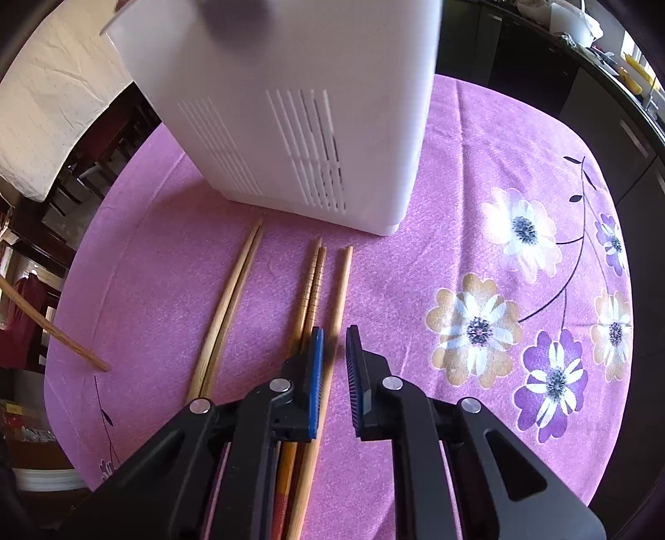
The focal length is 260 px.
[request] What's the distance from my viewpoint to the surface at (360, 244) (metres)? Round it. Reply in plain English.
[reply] Seen from the camera, the surface at (360, 244) lies at a depth of 0.15 metres.
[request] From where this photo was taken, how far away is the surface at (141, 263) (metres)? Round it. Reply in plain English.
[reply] The surface at (141, 263) is at a depth of 0.17 metres.
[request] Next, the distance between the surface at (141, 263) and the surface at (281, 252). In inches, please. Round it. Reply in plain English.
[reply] Measured point to point, the surface at (141, 263) and the surface at (281, 252) are 5 inches apart.
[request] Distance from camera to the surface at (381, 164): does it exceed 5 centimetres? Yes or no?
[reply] yes
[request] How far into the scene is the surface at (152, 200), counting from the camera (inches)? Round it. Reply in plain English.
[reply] In this image, the depth of the surface at (152, 200) is roughly 8 inches.
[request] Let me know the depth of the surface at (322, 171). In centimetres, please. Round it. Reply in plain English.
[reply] The distance between the lens and the surface at (322, 171) is 11 centimetres.
